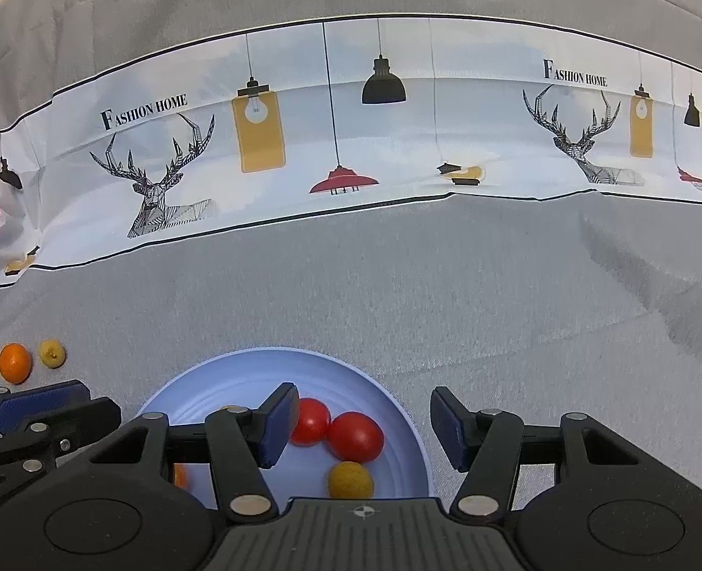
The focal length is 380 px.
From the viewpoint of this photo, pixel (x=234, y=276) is 35.5 centimetres away.
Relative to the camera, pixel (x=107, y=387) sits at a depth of 27.0 centimetres.
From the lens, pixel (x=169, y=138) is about 46.6 centimetres away.
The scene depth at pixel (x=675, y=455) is 18.8 centimetres.
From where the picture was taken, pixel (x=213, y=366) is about 25.6 centimetres away.
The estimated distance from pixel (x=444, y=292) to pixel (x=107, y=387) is 30.0 centimetres.
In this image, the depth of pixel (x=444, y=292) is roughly 32.3 centimetres.
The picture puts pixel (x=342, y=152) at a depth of 49.5 centimetres.
